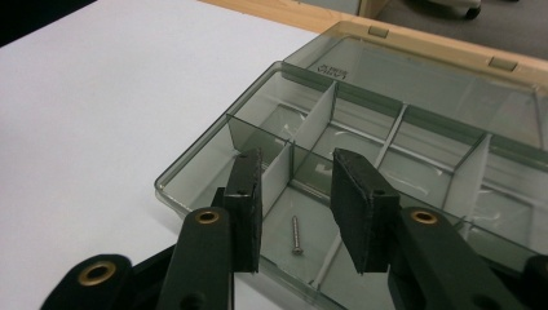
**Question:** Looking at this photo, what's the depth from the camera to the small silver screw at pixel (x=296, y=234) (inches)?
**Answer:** 6.7 in

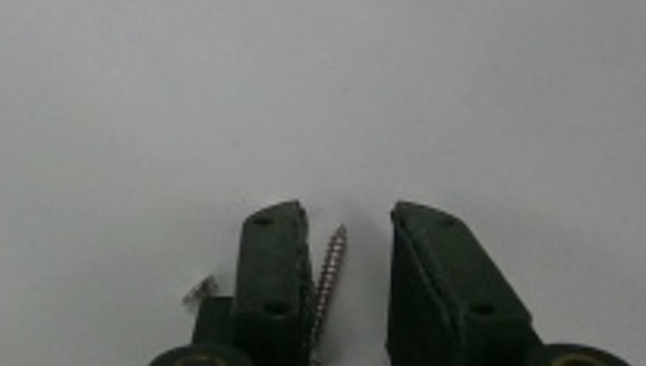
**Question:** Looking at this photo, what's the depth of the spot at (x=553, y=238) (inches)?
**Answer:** 4.7 in

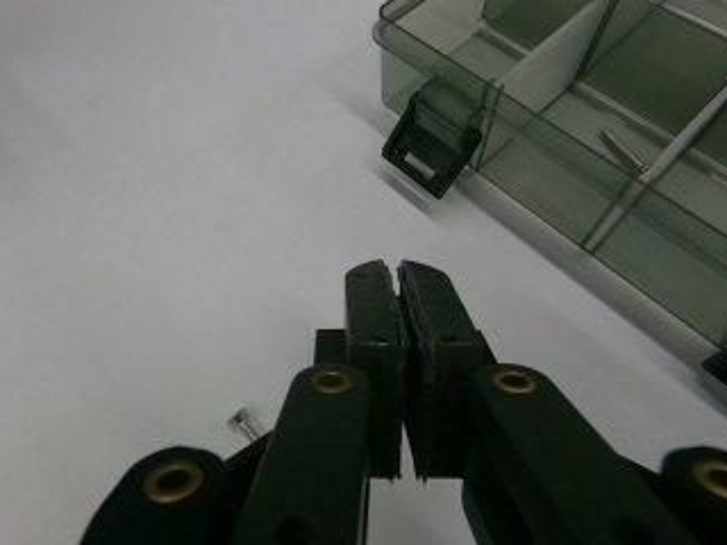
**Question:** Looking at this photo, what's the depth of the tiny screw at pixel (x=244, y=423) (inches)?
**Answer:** 5.6 in

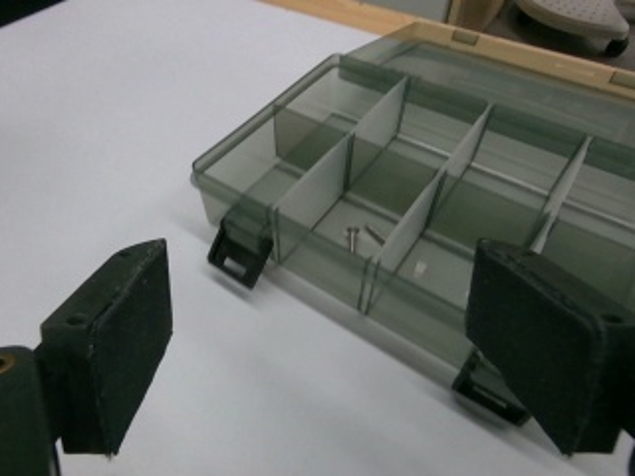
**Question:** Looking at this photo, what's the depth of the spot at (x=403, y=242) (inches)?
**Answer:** 7.8 in

